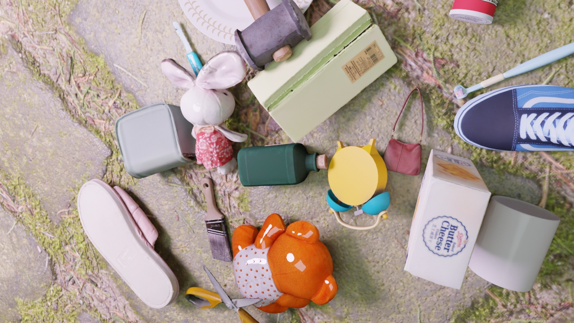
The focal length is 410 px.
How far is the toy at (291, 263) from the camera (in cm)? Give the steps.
Opposite edges: (233, 264), (333, 265)
True size across the line of sight ≈ 15.7 cm
Size in the image = √((333 − 233)² + (265 − 264)²) = 100 px
Depth = focal length × true size / size in the image = 410 × 15.7 / 100 = 64.4 cm
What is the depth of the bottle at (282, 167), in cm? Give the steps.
Opposite edges: (238, 168), (327, 162)
True size across the line of sight ≈ 13.6 cm
Size in the image = √((327 − 238)² + (168 − 162)²) = 89 px
Depth = focal length × true size / size in the image = 410 × 13.6 / 89 = 62.7 cm
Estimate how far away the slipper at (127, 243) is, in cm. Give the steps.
Opposite edges: (82, 184), (176, 297)
True size across the line of sight ≈ 27.1 cm
Size in the image = √((176 − 82)² + (297 − 184)²) = 147 px
Depth = focal length × true size / size in the image = 410 × 27.1 / 147 = 75.6 cm
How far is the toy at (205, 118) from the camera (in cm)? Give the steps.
Opposite edges: (222, 51), (222, 174)
True size across the line of sight ≈ 18.8 cm
Size in the image = 174 − 51 = 123 px
Depth = focal length × true size / size in the image = 410 × 18.8 / 123 = 62.7 cm
